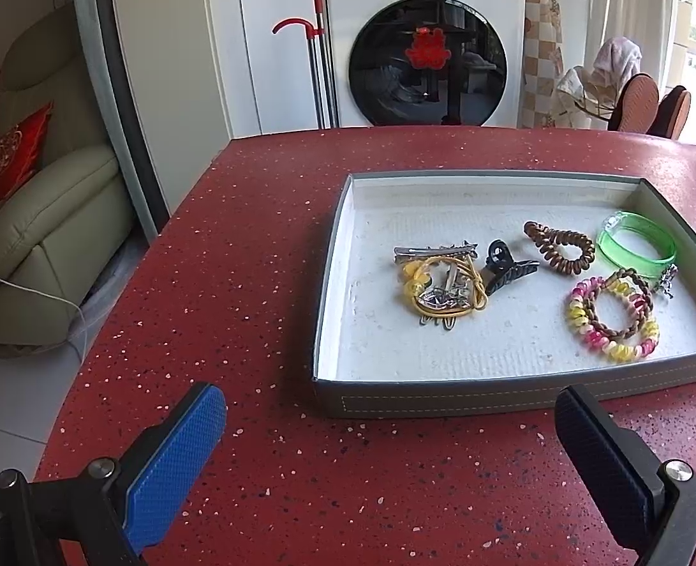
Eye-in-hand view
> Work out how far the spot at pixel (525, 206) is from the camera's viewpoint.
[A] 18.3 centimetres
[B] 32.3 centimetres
B
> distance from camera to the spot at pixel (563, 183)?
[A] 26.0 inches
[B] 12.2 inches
B
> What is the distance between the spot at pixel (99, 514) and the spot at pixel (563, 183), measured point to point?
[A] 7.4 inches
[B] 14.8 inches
B
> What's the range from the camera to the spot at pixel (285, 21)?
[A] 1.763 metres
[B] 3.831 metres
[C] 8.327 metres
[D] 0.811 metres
D
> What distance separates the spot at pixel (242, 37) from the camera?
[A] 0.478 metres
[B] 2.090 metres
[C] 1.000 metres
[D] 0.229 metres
C
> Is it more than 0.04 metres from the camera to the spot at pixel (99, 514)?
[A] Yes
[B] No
A
